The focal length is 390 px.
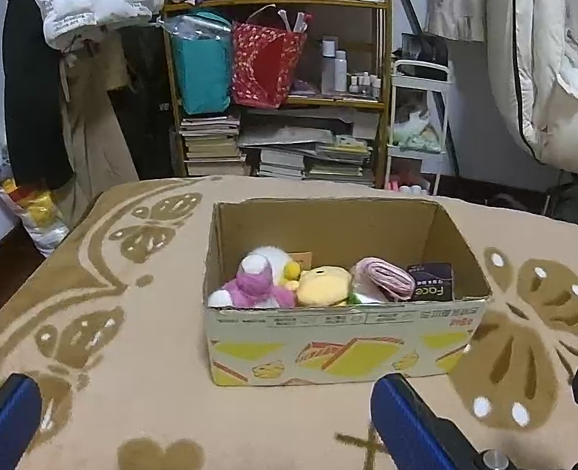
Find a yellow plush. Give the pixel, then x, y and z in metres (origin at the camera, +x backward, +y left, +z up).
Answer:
(323, 285), at (-0.349, -0.032, -0.044)

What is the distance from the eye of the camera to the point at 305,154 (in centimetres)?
130.6

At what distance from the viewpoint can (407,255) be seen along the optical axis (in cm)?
44.8

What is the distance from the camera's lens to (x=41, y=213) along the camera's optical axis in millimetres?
1077

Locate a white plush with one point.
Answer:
(273, 255)

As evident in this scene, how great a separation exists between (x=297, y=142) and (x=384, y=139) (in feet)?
0.940

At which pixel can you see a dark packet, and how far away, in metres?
(432,285), 0.342 metres

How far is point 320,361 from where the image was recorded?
325 mm

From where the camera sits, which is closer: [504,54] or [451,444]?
[451,444]

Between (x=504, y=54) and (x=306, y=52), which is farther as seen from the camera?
(x=306, y=52)

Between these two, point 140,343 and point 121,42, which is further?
point 121,42

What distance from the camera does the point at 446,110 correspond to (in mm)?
1411

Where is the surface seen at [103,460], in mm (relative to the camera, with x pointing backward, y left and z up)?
(-259, 147, -188)

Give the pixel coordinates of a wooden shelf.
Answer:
(276, 0)

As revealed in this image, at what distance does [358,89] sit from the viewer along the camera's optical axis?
4.079ft

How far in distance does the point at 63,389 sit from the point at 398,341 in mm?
323

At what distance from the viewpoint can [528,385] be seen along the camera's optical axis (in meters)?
0.346

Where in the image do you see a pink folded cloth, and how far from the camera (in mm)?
(384, 278), 316 mm

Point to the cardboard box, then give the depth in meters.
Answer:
(337, 350), 0.316 meters

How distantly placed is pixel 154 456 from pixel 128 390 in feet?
0.246

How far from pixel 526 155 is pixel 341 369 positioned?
1576mm

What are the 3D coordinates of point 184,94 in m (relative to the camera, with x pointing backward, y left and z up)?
(-1.132, 0.308, 0.439)

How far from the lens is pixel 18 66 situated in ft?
2.783
